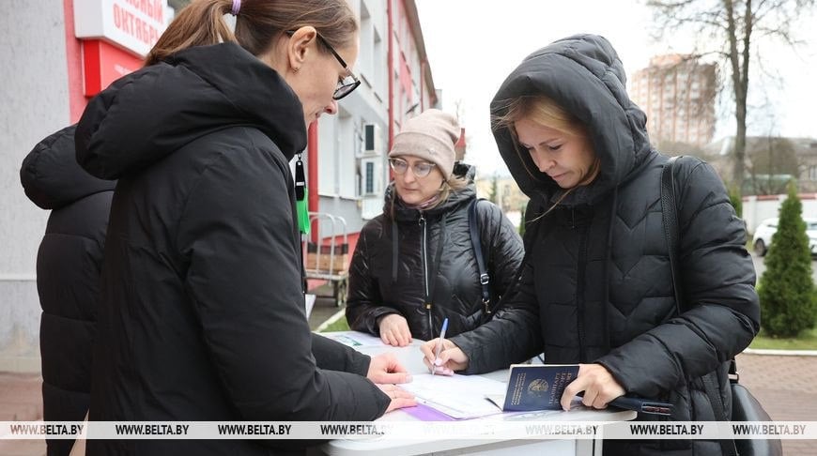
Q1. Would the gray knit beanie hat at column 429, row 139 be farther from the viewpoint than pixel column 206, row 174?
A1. yes

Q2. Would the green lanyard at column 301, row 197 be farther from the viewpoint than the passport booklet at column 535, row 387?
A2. yes

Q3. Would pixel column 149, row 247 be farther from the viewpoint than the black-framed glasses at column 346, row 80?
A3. no

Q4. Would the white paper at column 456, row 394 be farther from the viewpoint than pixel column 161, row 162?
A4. yes

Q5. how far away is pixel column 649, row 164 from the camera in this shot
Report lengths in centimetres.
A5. 160.0 centimetres

